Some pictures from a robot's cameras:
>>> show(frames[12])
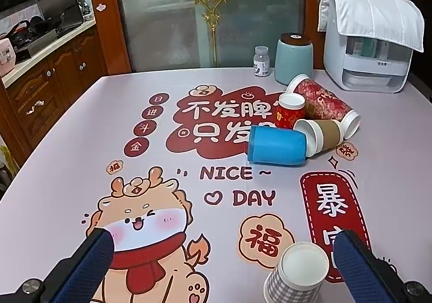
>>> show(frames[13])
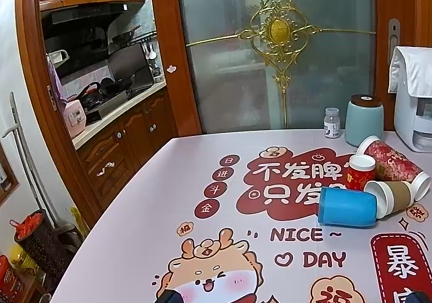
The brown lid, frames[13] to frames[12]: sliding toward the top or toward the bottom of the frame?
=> toward the top
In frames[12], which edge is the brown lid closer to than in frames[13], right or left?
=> left
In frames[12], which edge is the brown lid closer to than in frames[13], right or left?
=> left
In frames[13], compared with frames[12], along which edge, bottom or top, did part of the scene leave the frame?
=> bottom
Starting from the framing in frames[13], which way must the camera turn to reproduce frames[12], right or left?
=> right
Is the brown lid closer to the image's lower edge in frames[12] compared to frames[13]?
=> no
